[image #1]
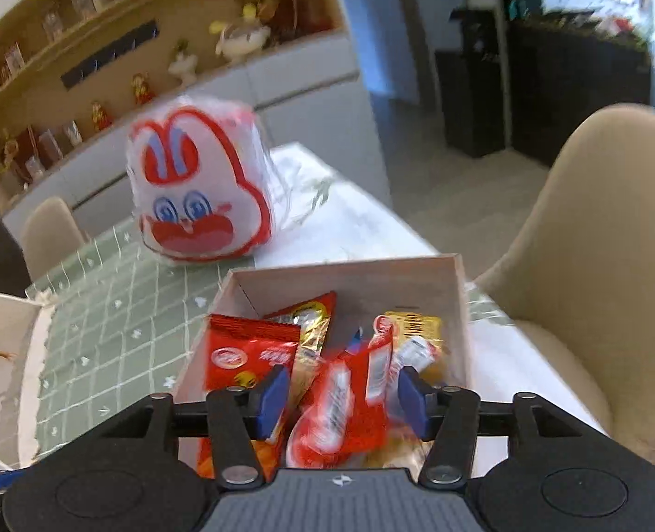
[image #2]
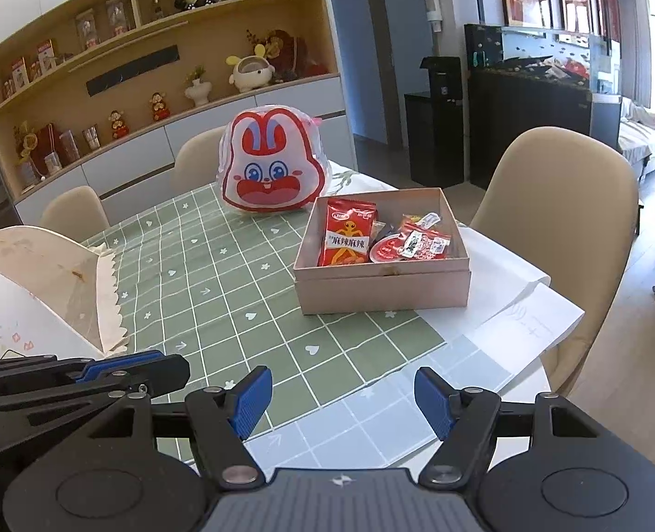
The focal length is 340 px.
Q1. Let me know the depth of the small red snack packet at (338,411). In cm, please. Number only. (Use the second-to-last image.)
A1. 19.1

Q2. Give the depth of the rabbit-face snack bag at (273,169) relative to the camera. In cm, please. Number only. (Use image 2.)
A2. 62.9

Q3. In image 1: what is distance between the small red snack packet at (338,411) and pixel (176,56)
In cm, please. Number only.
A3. 157.6

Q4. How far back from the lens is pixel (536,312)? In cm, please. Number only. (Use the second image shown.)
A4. 35.3

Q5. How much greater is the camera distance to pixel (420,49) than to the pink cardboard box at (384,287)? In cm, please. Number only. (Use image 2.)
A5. 219.0

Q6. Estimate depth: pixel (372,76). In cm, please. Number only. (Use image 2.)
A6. 309.9

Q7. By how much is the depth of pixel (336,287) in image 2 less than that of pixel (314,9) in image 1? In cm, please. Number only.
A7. 79.0

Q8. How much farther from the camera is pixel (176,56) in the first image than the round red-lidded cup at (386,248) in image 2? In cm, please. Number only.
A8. 76.3

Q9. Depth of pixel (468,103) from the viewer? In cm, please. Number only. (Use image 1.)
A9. 189.3

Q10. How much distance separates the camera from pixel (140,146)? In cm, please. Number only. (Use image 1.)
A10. 36.5

